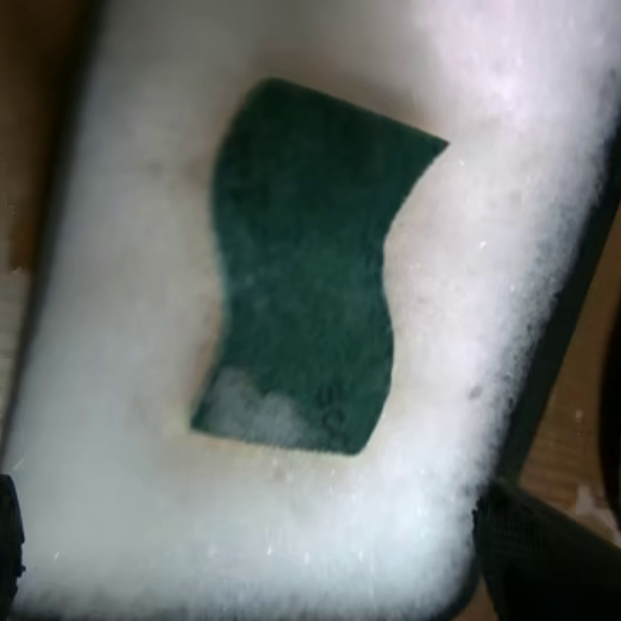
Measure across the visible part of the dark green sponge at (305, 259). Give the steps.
Real size ≈ 11.5 cm
Endpoints: (264, 442), (342, 102)
Size in the image = √((342 - 264)² + (442 - 102)²) = 349 px
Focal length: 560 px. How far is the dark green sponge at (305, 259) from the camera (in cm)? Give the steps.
Distance = focal length · real size / size in the image = 560 · 11.5 / 349 = 18.5 cm
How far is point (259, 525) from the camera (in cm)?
20.1
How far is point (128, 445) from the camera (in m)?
0.18
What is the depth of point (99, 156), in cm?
16.2
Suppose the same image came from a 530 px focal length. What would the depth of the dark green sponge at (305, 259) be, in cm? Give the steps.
Distance = focal length · real size / size in the image = 530 · 11.5 / 349 = 17.5 cm
